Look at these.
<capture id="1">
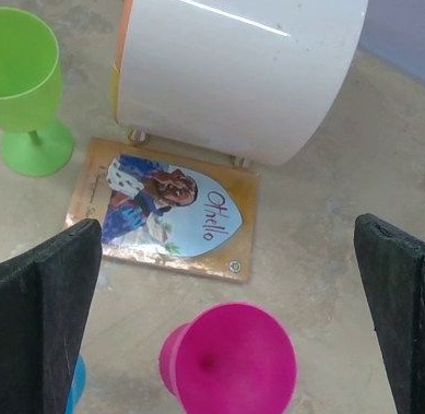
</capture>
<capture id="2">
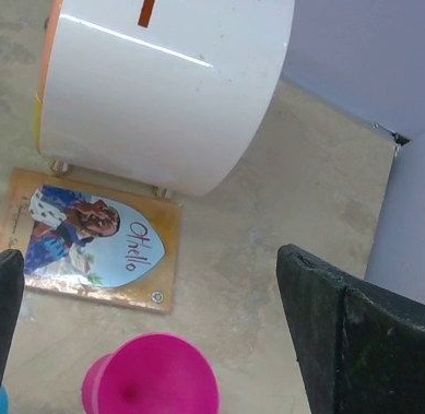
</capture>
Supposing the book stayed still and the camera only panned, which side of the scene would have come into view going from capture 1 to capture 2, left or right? right
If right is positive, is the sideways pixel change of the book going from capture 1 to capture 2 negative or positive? negative
